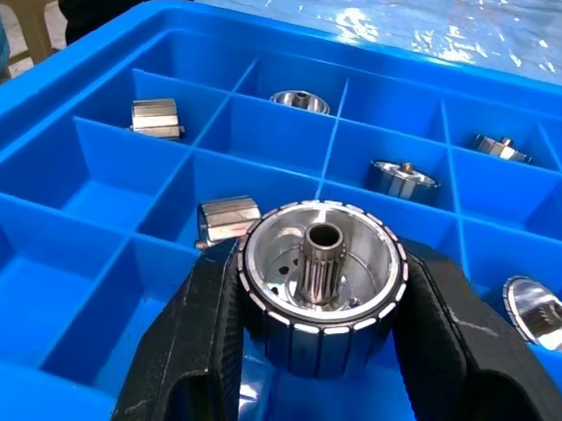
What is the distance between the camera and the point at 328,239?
0.081 meters

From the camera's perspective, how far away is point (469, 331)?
6.2cm

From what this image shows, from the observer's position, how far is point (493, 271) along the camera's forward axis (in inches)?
6.41

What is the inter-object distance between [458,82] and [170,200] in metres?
0.173

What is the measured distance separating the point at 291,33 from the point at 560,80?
0.313 meters

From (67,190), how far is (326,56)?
0.510 ft

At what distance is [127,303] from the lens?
0.130 metres

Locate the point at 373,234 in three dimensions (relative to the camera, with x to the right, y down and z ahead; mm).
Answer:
(19, 5, 82)

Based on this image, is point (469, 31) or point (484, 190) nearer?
point (484, 190)

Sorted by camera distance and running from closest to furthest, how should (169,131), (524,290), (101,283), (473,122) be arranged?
(101,283) < (524,290) < (169,131) < (473,122)

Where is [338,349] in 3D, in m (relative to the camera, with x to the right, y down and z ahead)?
(0.011, 0.026, 0.074)

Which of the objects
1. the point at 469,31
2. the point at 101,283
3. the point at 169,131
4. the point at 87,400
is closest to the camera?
the point at 87,400

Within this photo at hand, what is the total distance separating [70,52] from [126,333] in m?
0.126

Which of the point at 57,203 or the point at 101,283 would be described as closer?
the point at 101,283

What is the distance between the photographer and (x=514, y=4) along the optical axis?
584 millimetres

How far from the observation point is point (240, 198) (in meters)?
0.141

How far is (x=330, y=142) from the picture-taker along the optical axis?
182mm

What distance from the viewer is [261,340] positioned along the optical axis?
0.080 meters

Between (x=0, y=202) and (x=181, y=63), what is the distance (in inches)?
5.74

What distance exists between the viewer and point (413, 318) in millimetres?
76

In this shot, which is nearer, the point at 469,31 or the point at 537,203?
the point at 537,203

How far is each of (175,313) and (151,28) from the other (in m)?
0.202

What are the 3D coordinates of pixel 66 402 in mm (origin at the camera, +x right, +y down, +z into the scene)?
(-42, 38, 74)
